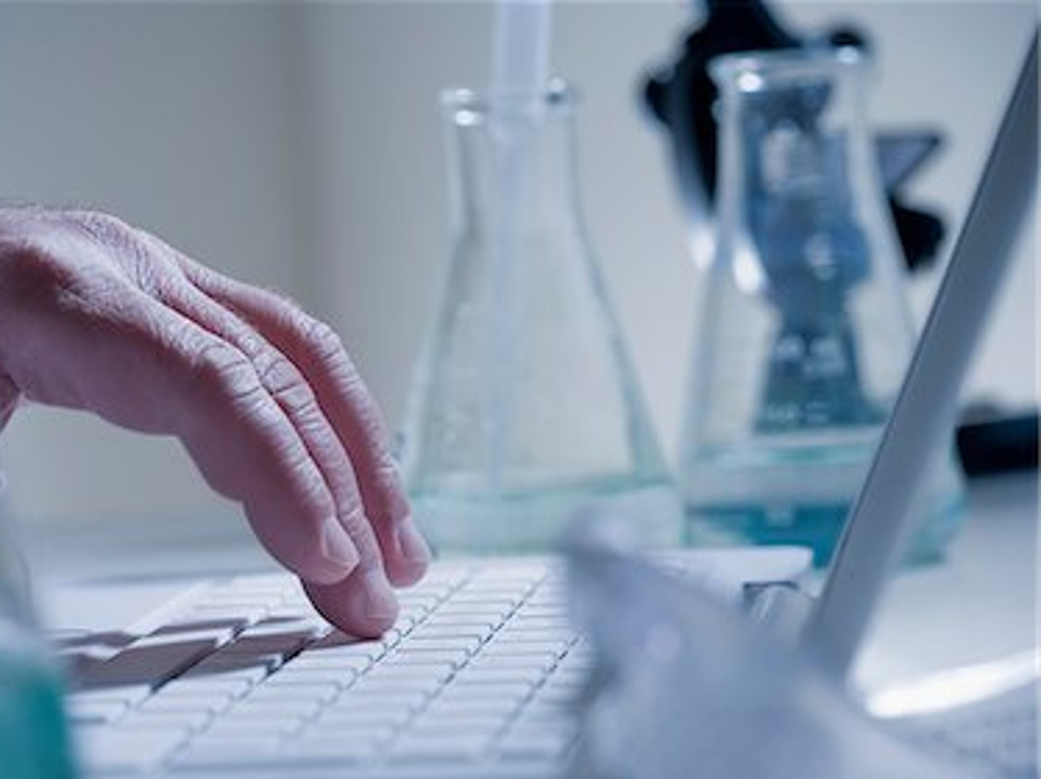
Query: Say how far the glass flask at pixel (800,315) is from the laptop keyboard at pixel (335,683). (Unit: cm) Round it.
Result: 43
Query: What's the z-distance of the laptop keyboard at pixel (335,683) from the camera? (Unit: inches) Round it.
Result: 27
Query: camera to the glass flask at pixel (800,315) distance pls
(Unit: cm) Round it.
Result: 107
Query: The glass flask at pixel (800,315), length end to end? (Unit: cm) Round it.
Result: 17
